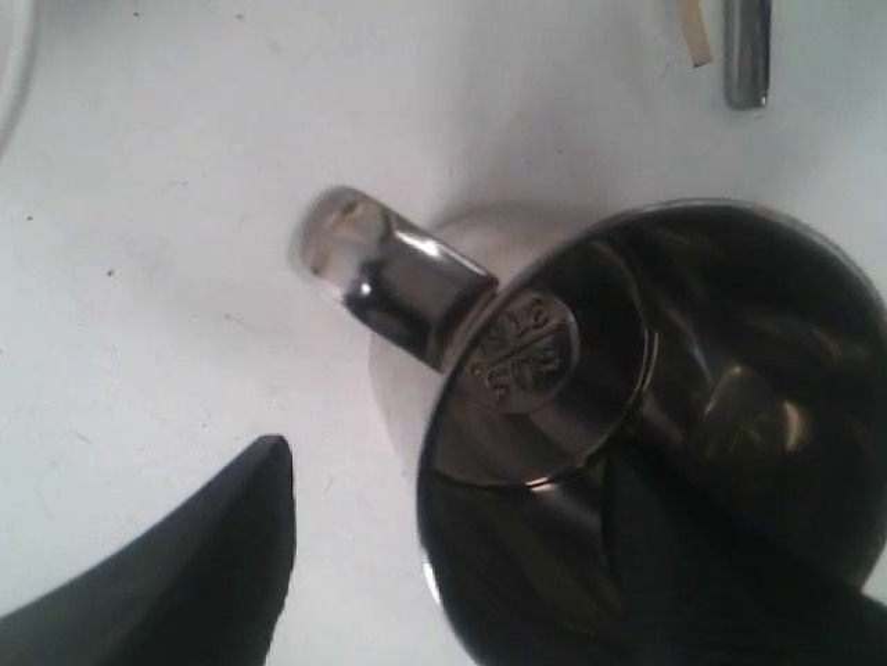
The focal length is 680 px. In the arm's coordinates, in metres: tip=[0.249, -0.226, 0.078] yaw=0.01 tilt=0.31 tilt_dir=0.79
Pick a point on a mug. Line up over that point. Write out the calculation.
Mug: at (700, 329)
Going straight down, the gripper lands at: (401, 399)
Offset right in the image ≈ 0.069 m
Offset up in the image ≈ 0.018 m
Image right, in the arm's axes = (cos(yaw), sin(yaw)) = (cos(0.01), sin(0.01)) = (1.000, 0.010)
Image up, in the arm's axes = (-sin(yaw), cos(yaw)) = (-0.010, 1.000)
Move = offset right × image right + offset up × image up = 0.069 × (1.000, 0.010) + 0.018 × (-0.010, 1.000) = (0.069, 0.019) m
Goal = tip + move = (0.249, -0.226) + (0.069, 0.019) = (0.318, -0.207) m
Distance to move = √(0.069² + 0.019²) = 0.072 m
Lined up already (within 0.02 m)? 0.072 ≥ 0.02, so no
